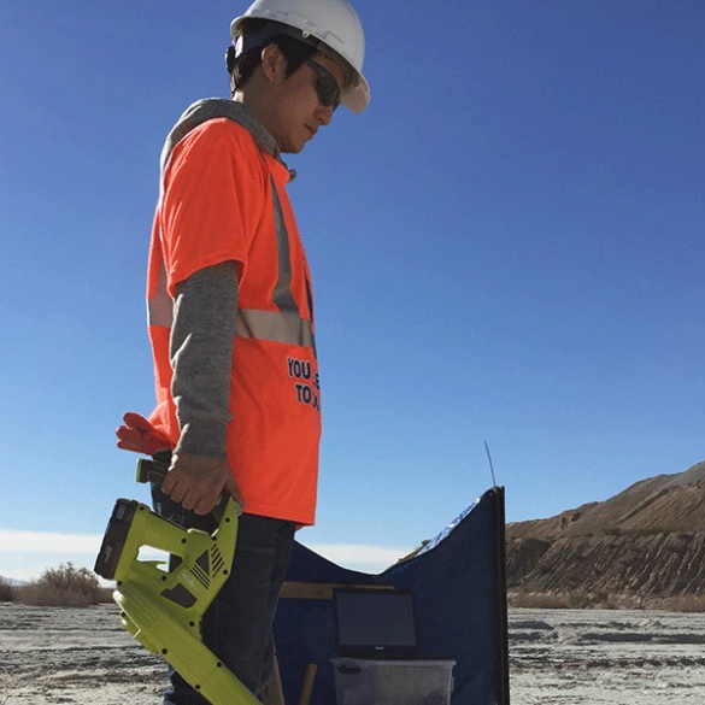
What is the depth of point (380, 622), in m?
3.865
